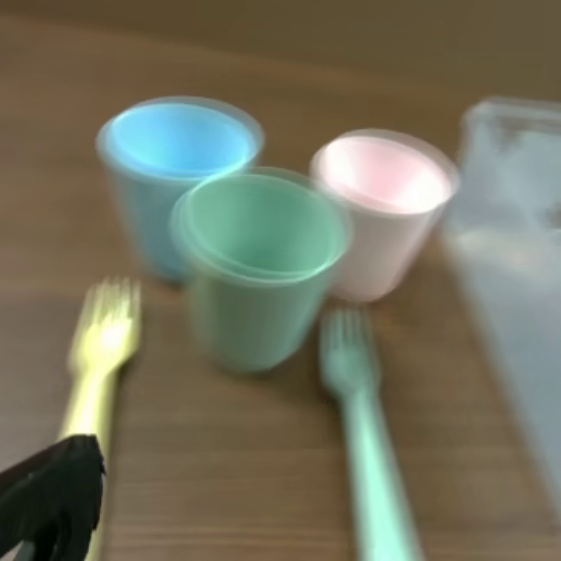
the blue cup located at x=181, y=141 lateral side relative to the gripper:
left
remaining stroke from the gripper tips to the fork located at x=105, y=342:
15 cm
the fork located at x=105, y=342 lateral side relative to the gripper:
left
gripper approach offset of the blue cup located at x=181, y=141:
24 cm
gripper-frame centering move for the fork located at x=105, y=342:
13 cm to the left and 7 cm down
